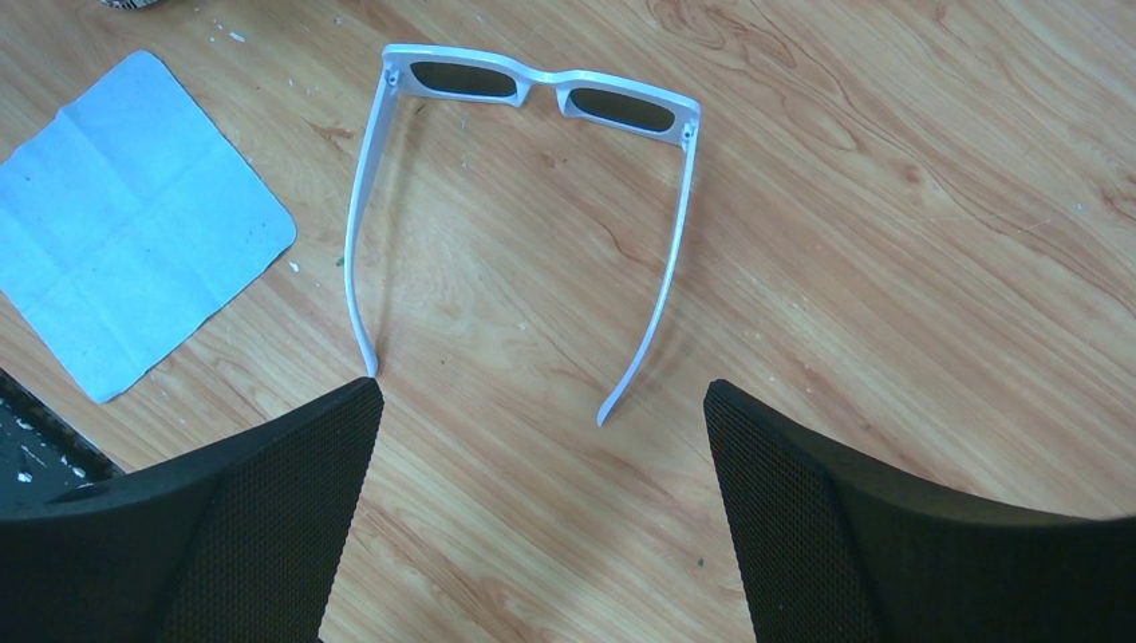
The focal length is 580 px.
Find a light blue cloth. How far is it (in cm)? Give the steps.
Location: (148, 227)
Endpoints: (41, 131), (203, 321)
Size in the image = √((203 - 41)² + (321 - 131)²) = 250 px
Physical size ≈ 13.3 cm
Distance from the camera = focal length · physical size / size in the image = 580 · 13.3 / 250 = 30.9 cm
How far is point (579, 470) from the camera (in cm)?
28.7
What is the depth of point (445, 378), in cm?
29.0
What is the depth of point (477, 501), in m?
0.29
